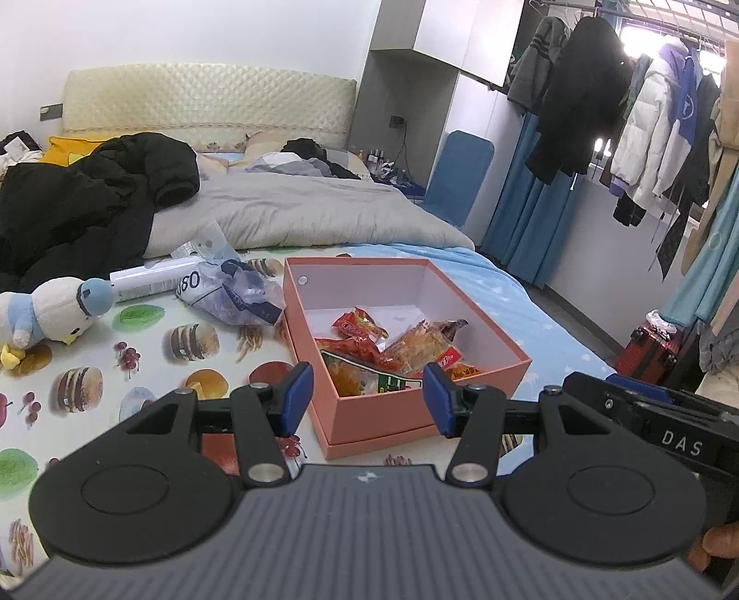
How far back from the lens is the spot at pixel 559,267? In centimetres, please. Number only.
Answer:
225.8
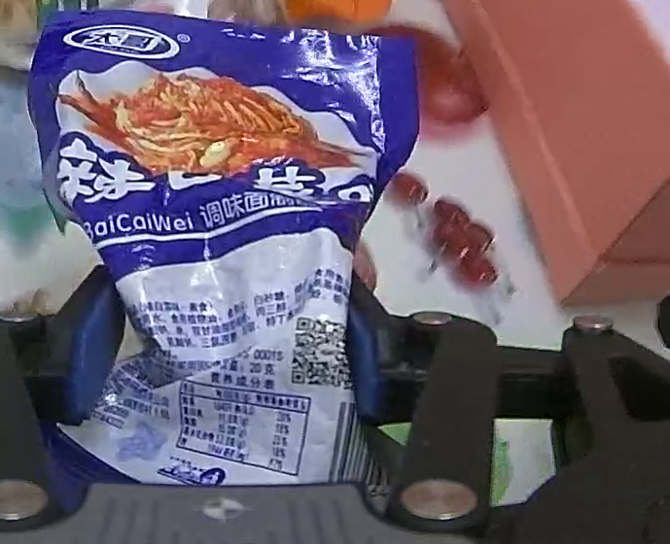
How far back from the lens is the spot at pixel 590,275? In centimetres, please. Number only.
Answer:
31.5
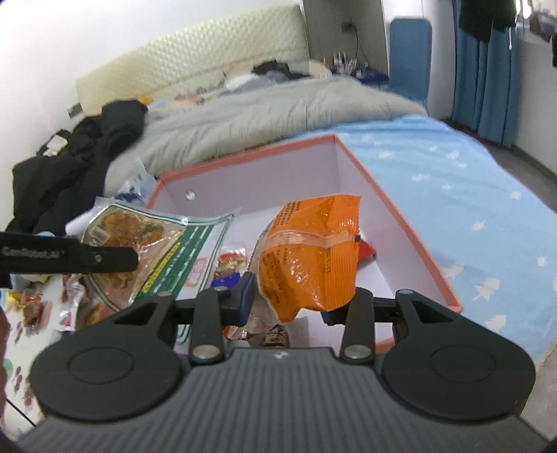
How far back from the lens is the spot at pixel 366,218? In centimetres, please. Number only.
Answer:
33.2
